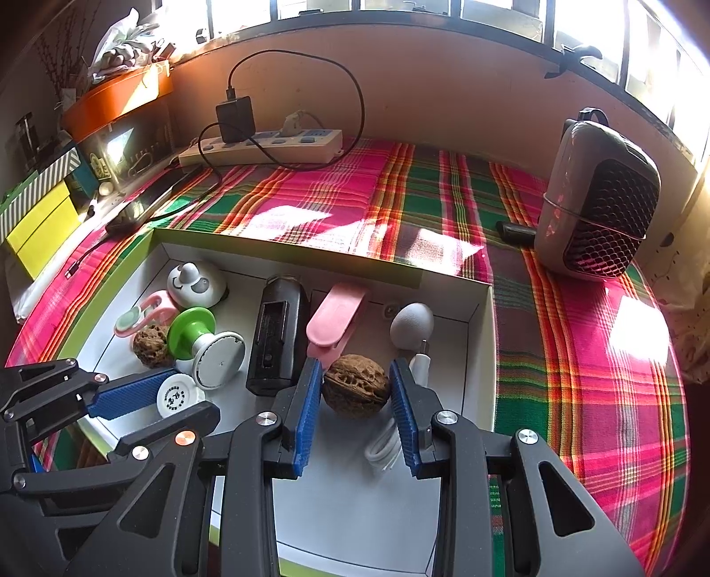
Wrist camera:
To bring the walnut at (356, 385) to the white round cap at (178, 391), should the robot move it toward the left or the right side of the image?

left

To place the white round cap at (178, 391) at the pink clip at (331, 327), which direction across the image would it travel, left or right?

right

Which way must the small heater move to reach the pink clip, left or right?

left

Using the small heater as the anchor, which vertical direction in the image is the walnut? Answer up or down.

down

Is the walnut too wide to be grasped by fingers that can open only to 0.5 inches? (yes/no)

yes

For reaching the small heater, does the pink clip go up or down in the picture?

up

